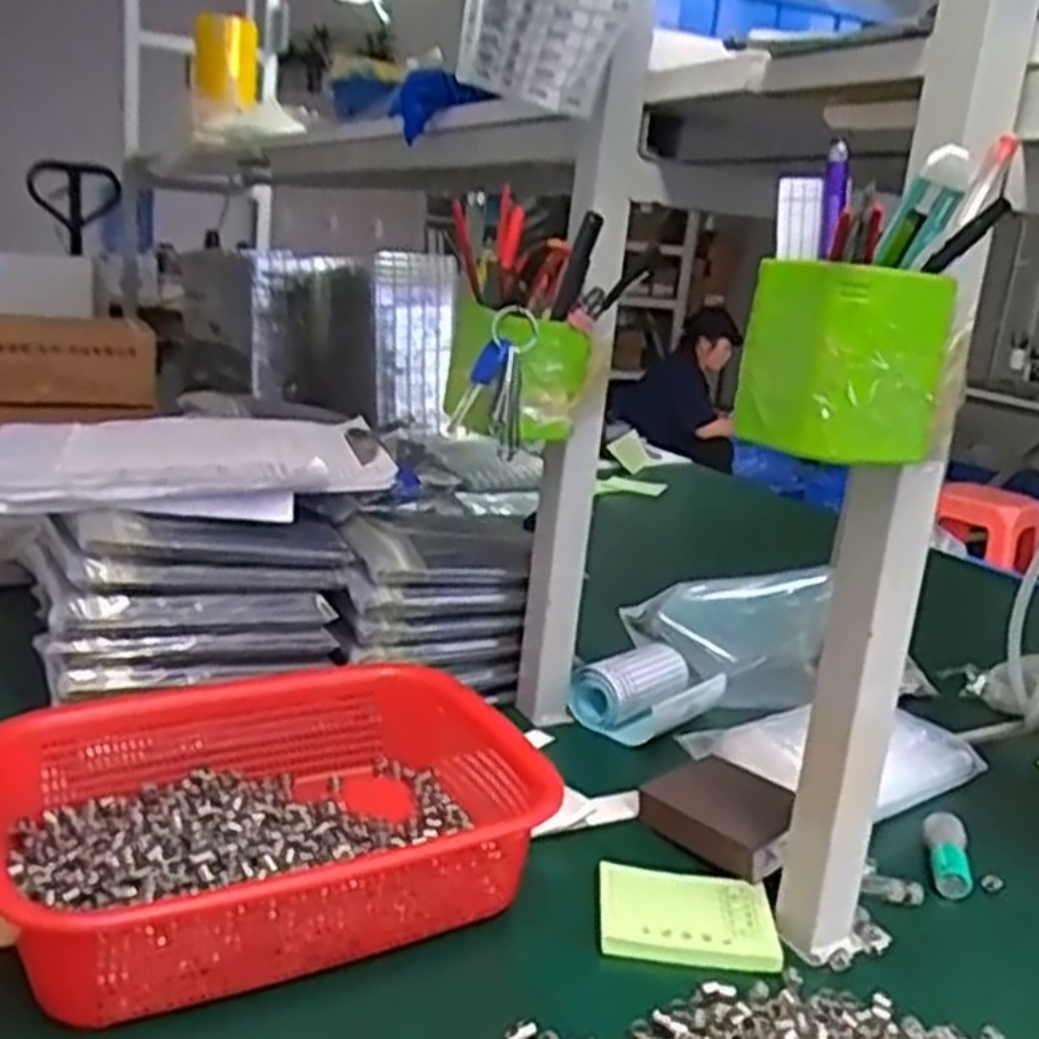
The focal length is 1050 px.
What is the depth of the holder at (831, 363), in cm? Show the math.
Edge pixels: (740, 363), (951, 363)
True size: about 9.5 cm
Size in pixels = 951 - 740 = 211 px
Distance = focal length * true size / size in pixels = 1050 * 9.5 / 211 = 47.3 cm
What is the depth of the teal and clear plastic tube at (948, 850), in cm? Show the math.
Edge pixels: (939, 811), (958, 900)
True size: about 5.7 cm
Size in pixels = sqrt((958 - 939)^2 + (900 - 811)^2) = 91 px
Distance = focal length * true size / size in pixels = 1050 * 5.7 / 91 = 65.8 cm
